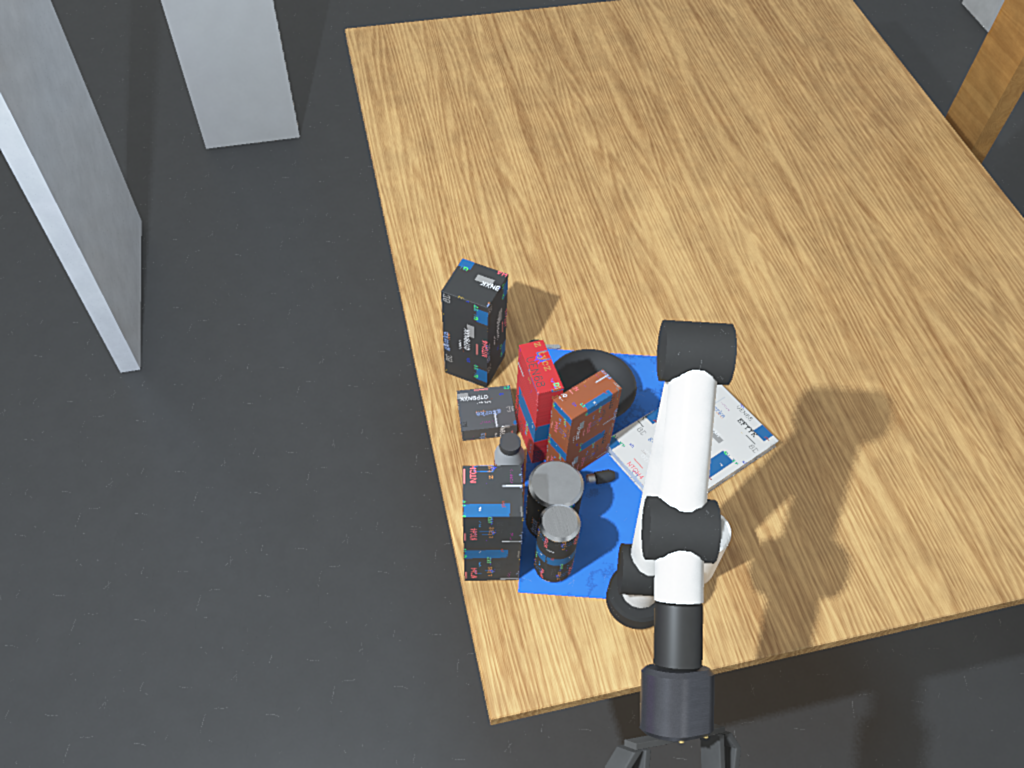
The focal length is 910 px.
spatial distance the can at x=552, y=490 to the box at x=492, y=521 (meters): 0.13
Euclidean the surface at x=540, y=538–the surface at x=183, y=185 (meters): 1.96
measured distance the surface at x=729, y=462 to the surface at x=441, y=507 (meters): 0.88
